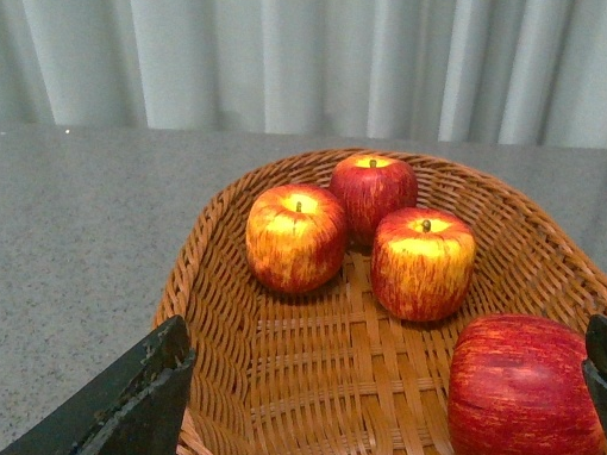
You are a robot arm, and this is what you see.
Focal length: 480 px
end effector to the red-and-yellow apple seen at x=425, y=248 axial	15.8 cm
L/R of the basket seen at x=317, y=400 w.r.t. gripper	left
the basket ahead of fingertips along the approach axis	9.4 cm
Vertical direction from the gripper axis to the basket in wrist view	down
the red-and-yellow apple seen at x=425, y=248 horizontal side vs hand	right
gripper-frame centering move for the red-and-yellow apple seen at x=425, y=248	right: 4.4 cm, down: 8.4 cm
